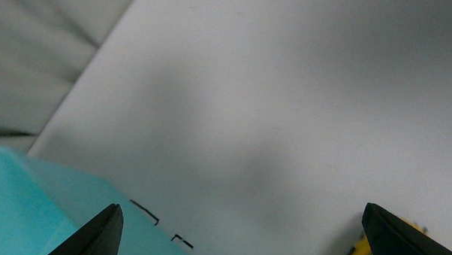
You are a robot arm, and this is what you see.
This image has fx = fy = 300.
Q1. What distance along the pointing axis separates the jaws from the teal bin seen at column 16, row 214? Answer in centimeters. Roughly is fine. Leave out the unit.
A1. 9

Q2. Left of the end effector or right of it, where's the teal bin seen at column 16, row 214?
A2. left

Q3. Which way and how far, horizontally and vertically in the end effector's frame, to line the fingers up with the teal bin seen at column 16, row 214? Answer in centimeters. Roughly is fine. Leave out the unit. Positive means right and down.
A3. (-16, 9)

